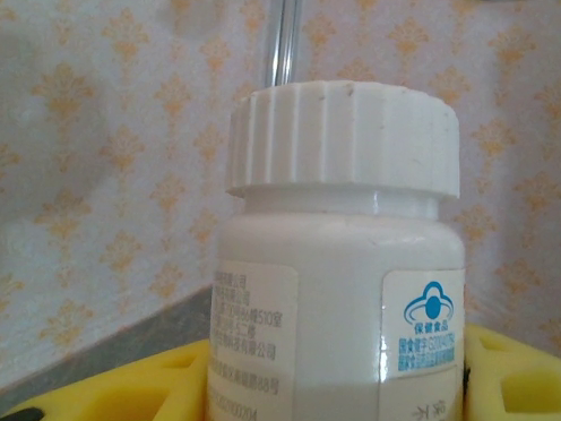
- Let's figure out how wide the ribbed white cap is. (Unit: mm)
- 15 millimeters
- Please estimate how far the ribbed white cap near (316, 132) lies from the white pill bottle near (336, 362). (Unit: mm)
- 31 millimeters
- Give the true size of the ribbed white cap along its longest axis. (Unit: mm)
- 38 millimeters
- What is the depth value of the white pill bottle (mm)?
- 58 millimeters
